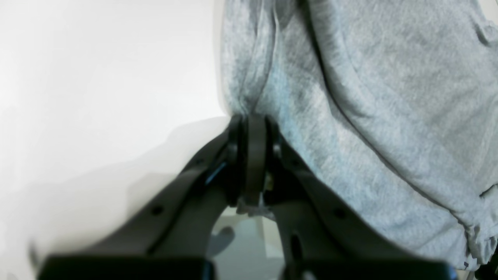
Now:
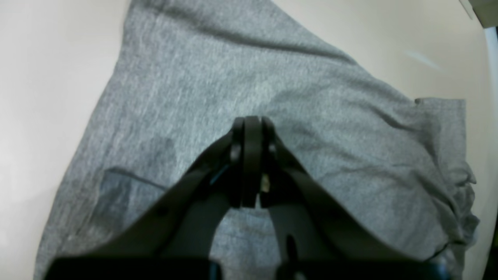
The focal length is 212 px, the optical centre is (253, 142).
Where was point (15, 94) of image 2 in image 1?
out of view
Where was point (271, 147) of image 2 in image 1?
on the gripper
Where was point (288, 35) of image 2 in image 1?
out of view
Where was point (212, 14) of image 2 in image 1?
out of view
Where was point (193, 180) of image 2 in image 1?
on the gripper
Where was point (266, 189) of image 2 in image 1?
on the gripper
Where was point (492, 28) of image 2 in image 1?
out of view
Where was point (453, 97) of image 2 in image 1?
out of view
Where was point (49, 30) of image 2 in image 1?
out of view
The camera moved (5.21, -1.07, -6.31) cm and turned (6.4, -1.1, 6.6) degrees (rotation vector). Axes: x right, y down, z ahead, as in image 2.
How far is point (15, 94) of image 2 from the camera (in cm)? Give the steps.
Match in image 1: out of view, so can't triangulate
Depth by eye ≈ 14.3 cm
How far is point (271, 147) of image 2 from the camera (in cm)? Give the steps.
Match in image 1: it moves with the camera, so can't triangulate
Depth by eye ≈ 9.4 cm
